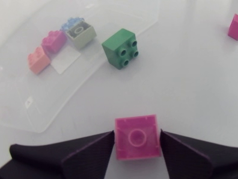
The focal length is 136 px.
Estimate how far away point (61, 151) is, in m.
0.05
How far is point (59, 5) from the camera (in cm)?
28.3
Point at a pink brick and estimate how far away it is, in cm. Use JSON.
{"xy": [137, 129], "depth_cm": 9.4}
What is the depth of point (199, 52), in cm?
15.0
